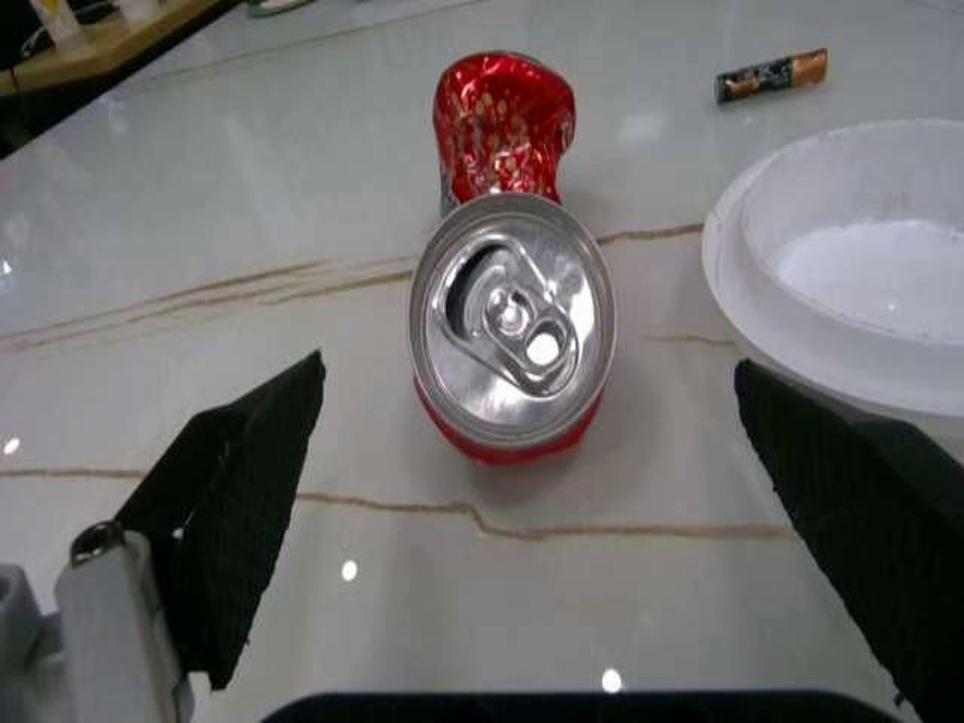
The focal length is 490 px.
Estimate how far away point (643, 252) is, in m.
0.174
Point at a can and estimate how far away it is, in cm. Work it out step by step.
Pixel: (509, 317)
Edges: (408, 340), (614, 312)
Apparent span = √((614 - 408)² + (340 - 312)²) = 208 px
Real span ≈ 5.2 cm
Distance = focal length · real span / apparent span = 490 · 5.2 / 208 = 12.2 cm
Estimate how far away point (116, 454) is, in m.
0.186
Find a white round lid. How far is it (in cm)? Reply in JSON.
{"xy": [859, 271], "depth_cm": 14.4}
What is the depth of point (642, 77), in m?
0.251
